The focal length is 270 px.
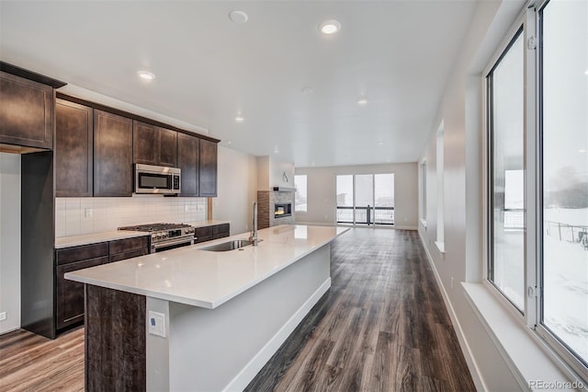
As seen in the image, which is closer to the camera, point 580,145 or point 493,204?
point 580,145

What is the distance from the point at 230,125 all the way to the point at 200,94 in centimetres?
162

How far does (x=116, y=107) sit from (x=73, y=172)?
1.18 metres

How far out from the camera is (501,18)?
1.54m

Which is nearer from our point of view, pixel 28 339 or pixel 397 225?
pixel 28 339

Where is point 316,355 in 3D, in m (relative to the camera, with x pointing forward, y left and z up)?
(2.30, -0.19, -1.34)

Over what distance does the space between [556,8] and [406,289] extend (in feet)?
11.4

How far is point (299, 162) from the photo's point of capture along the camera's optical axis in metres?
10.4

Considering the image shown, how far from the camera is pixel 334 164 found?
10.9 metres

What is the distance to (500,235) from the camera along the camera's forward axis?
6.32 feet

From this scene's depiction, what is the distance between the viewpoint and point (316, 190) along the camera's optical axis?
12023mm

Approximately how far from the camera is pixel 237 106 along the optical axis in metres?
3.99

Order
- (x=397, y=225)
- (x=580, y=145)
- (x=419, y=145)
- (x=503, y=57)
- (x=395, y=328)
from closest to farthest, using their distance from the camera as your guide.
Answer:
(x=580, y=145)
(x=503, y=57)
(x=395, y=328)
(x=419, y=145)
(x=397, y=225)

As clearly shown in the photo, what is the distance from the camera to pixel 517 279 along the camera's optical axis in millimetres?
1604

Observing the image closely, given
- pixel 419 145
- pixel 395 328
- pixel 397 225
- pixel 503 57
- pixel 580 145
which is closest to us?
pixel 580 145

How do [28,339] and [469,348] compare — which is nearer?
[469,348]

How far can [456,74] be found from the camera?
2617 mm

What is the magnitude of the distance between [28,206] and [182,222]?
2.30m

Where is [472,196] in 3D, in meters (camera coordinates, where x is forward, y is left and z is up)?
(2.18, -1.42, 0.00)

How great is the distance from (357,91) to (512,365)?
2956 millimetres

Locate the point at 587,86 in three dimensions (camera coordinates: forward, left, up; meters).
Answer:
(1.01, -1.08, 0.40)

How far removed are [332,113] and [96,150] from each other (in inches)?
126

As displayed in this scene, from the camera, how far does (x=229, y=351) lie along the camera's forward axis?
1822mm
